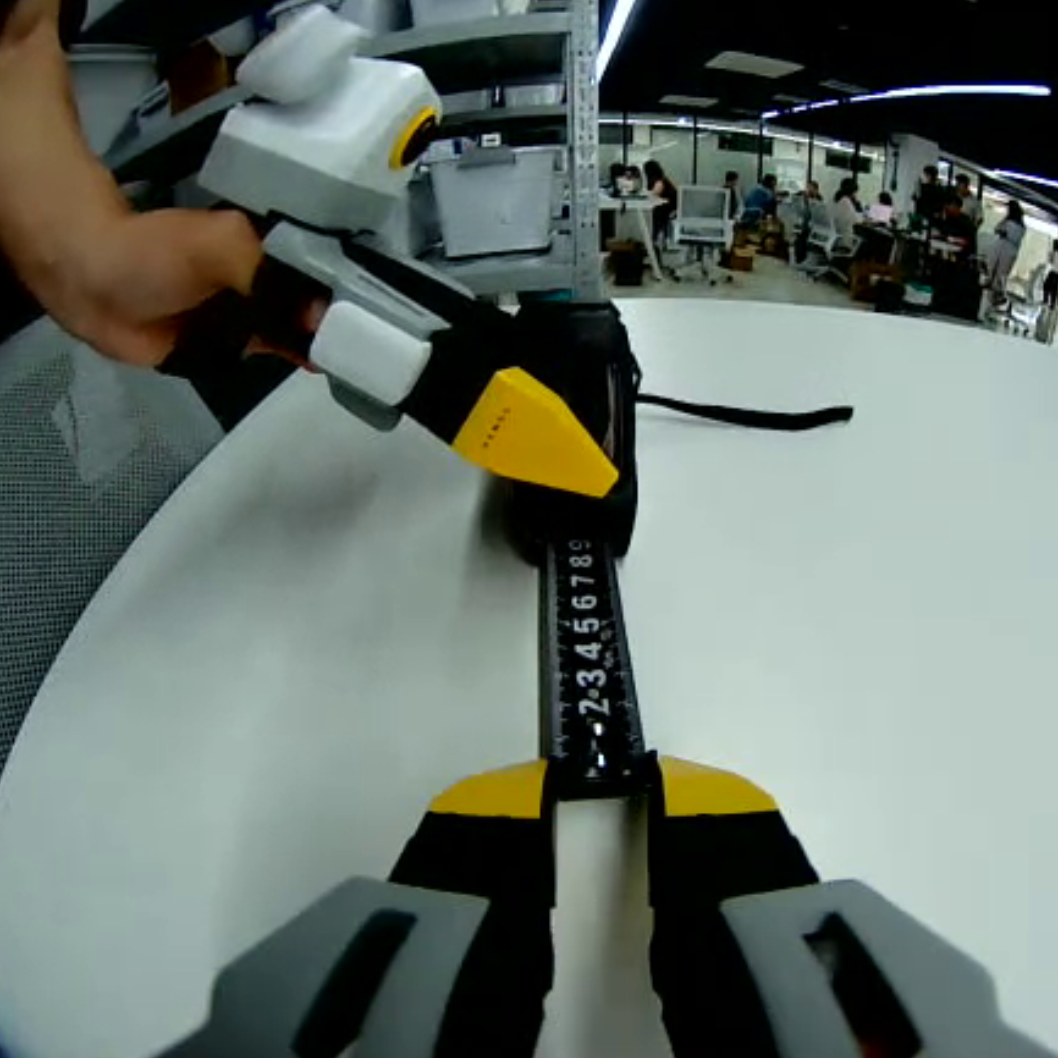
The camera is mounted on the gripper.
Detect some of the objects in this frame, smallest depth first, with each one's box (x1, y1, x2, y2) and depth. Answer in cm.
gray metal shelf: [425, 235, 577, 296]; 91.7 cm
gray plastic storage bin: [430, 147, 562, 259]; 96.7 cm
gray plastic storage bin: [376, 171, 440, 257]; 107.7 cm
gray plastic storage bin: [503, 83, 564, 108]; 158.4 cm
gray metal shelf: [440, 105, 567, 134]; 161.3 cm
white office chair: [672, 186, 733, 286]; 344.3 cm
white office chair: [992, 264, 1048, 337]; 372.0 cm
white office chair: [797, 200, 860, 281]; 408.2 cm

